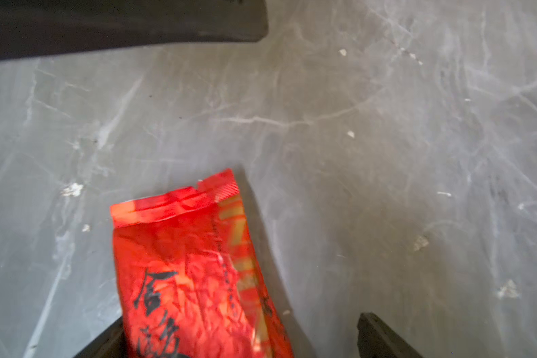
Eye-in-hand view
Relative to the camera, the red packet sits at a depth of 3.0 inches.
Relative to the jaws, the side-to-side position of the red packet is 0.5 inches to the left.
